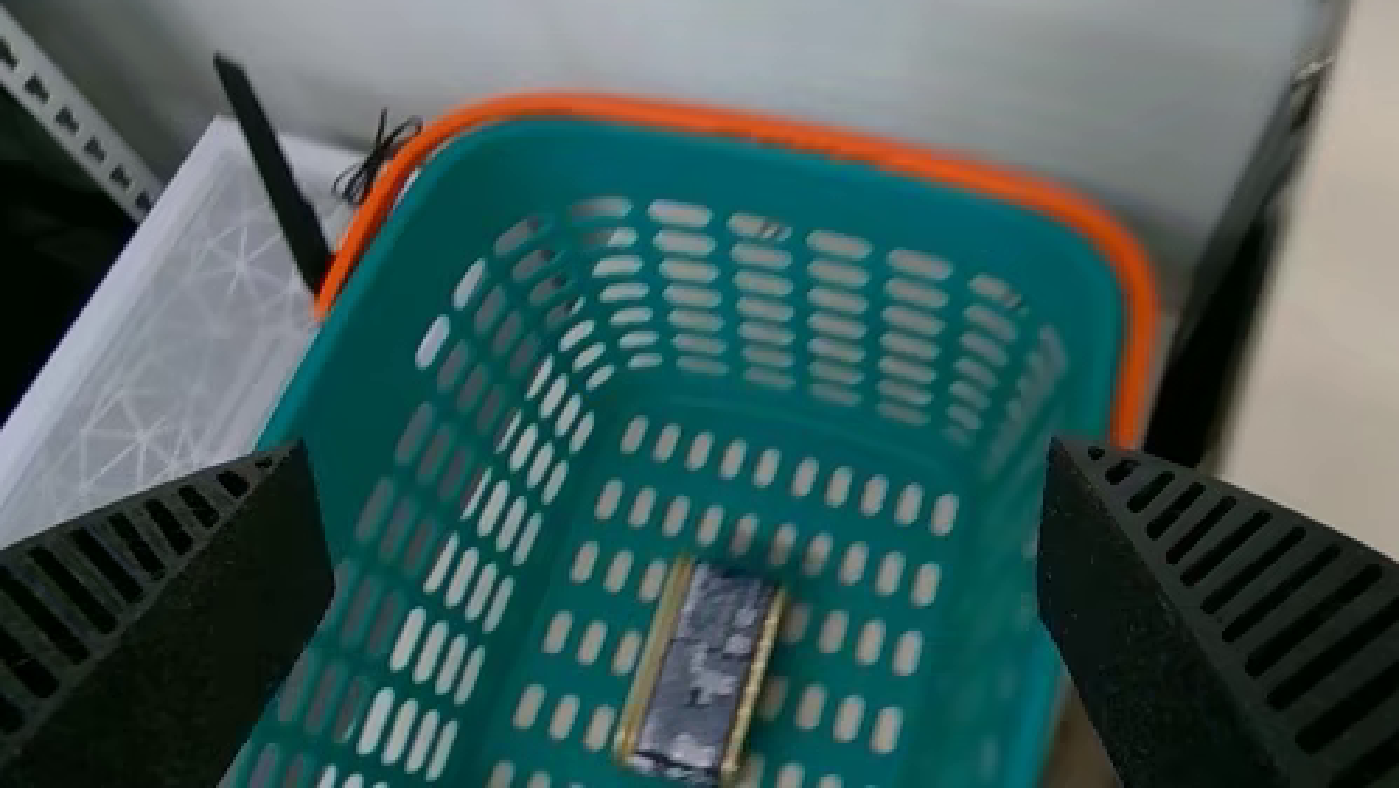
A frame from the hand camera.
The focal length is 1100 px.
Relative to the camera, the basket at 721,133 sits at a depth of 43 cm.
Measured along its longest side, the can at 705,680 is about 9 cm.
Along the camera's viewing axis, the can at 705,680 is 47 cm out.
